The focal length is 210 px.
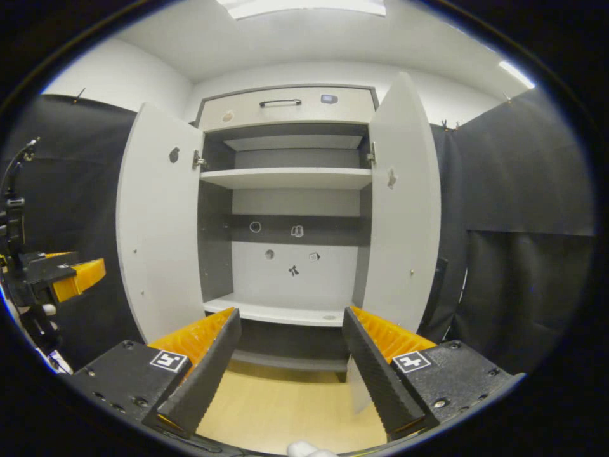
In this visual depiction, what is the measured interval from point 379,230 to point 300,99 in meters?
0.390

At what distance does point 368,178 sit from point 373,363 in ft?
1.461

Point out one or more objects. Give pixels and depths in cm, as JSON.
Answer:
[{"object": "white bottom shelf", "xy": [277, 312], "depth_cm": 53.2}]

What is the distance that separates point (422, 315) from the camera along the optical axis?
6.89 inches

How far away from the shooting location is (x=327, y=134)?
49.9 centimetres

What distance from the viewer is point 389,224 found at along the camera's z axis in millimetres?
309

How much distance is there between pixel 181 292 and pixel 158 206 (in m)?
0.216

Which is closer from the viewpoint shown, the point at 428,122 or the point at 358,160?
the point at 428,122

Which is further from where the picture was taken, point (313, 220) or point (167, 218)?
point (313, 220)

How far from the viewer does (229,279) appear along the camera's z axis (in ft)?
2.260

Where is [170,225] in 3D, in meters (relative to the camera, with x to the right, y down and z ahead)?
(-0.260, -0.008, 0.335)

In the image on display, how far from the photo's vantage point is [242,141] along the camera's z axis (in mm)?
552

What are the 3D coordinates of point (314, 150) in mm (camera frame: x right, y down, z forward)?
(39, -302, 650)

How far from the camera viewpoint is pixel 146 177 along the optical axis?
0.804 feet

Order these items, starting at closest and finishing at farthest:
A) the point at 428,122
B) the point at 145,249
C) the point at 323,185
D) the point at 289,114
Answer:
the point at 428,122
the point at 145,249
the point at 289,114
the point at 323,185

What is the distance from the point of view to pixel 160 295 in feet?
0.932

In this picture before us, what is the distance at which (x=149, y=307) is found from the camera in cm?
24.7

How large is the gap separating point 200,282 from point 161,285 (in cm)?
19.0
